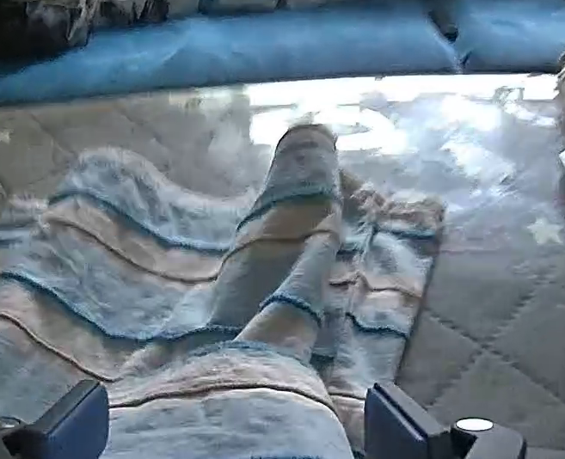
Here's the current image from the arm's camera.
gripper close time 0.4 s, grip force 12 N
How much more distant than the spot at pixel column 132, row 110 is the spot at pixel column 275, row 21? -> 100.3 centimeters, approximately.
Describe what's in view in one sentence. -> A crumpled striped cloth in pale blue and beige with darker blue lines lies on a shiny grey quilted surface, with two dark gripper jaws at the bottom and a blue padded edge at the back.
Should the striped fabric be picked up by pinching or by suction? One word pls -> Pinching
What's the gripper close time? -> 0.4 s
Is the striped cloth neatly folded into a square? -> No, it's crumpled and spread out with a raised ridge.
